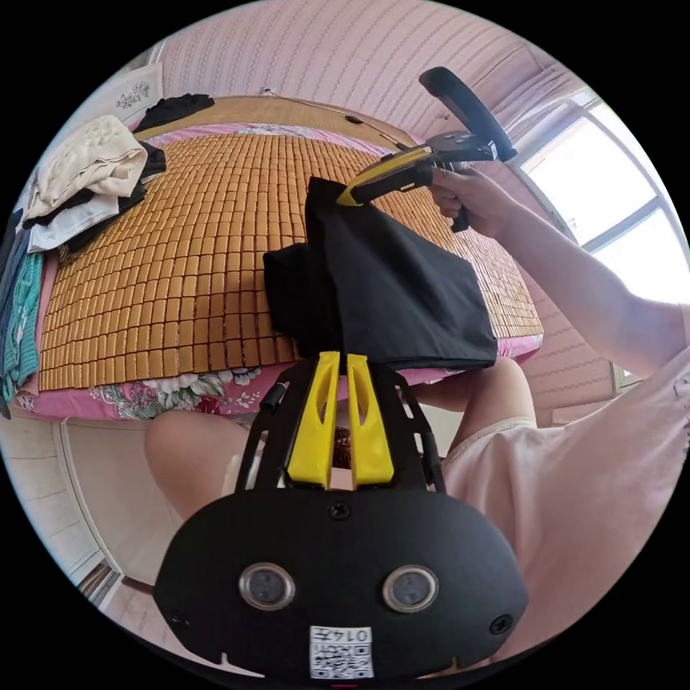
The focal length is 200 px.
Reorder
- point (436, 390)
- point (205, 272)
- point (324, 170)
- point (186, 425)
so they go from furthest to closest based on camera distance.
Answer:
point (436, 390) → point (324, 170) → point (205, 272) → point (186, 425)

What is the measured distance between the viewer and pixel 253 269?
339 millimetres

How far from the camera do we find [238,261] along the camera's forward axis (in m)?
0.33

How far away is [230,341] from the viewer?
11.55 inches

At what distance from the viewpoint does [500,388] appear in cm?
45.3

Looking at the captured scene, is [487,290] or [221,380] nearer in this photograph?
[221,380]

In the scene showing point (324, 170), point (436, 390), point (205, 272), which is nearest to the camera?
point (205, 272)

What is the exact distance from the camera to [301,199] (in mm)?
440

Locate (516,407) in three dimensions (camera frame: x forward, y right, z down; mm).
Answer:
(385, 418, 134)

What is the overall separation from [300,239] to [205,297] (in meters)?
0.23

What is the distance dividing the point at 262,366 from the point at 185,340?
13.8cm

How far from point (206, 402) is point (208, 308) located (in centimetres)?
15.6

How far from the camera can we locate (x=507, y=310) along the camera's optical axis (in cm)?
67.4

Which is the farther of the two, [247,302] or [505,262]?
[505,262]

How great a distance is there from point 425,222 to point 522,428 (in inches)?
27.83

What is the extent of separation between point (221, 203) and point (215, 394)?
0.43 m

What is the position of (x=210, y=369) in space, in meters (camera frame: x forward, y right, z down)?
(0.272, -0.212, 0.025)

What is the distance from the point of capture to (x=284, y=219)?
396 mm

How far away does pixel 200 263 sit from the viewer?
0.989 feet

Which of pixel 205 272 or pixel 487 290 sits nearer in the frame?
pixel 205 272

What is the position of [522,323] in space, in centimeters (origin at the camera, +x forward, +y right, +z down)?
(72.1, 80.8, -13.6)

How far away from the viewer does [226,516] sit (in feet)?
0.13

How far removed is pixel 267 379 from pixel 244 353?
56 mm
